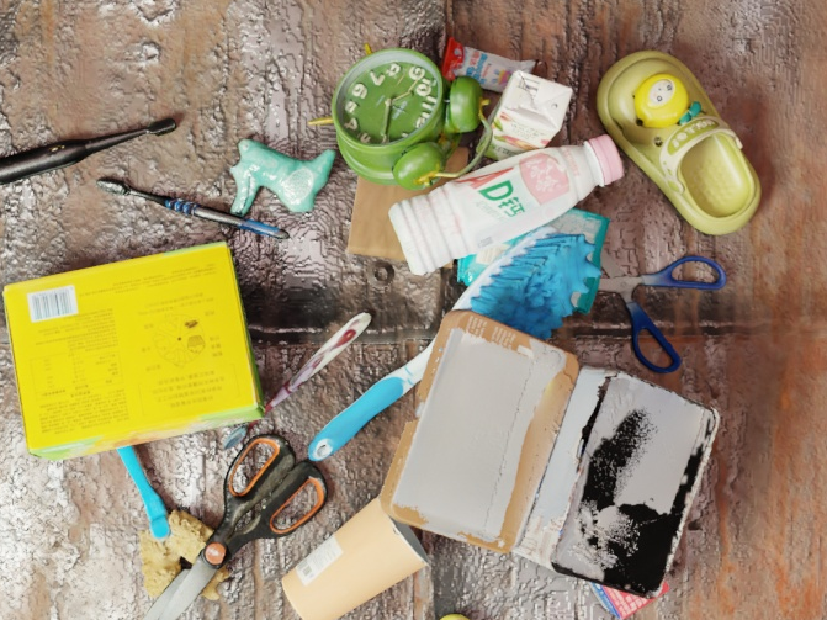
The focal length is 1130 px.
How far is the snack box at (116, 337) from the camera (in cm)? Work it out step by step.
Edges: (15, 377), (248, 329)
Actual size across the view ≈ 21.5 cm
Apparent size = √((248 − 15)² + (377 − 329)²) = 238 px
Depth = focal length × actual size ÷ apparent size = 1130 × 21.5 ÷ 238 = 102.1 cm
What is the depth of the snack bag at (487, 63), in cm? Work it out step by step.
Edges: (445, 47), (533, 72)
Actual size across the view ≈ 8.4 cm
Apparent size = √((533 − 445)² + (72 − 47)²) = 91 px
Depth = focal length × actual size ÷ apparent size = 1130 × 8.4 ÷ 91 = 104.3 cm
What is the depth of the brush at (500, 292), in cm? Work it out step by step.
Edges: (308, 448), (602, 240)
Actual size across the view ≈ 31.8 cm
Apparent size = √((602 − 308)² + (448 − 240)²) = 360 px
Depth = focal length × actual size ÷ apparent size = 1130 × 31.8 ÷ 360 = 99.8 cm
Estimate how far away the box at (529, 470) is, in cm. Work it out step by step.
Edges: (414, 410), (690, 509)
Actual size across the view ≈ 24.2 cm
Apparent size = √((690 − 414)² + (509 − 410)²) = 293 px
Depth = focal length × actual size ÷ apparent size = 1130 × 24.2 ÷ 293 = 93.3 cm
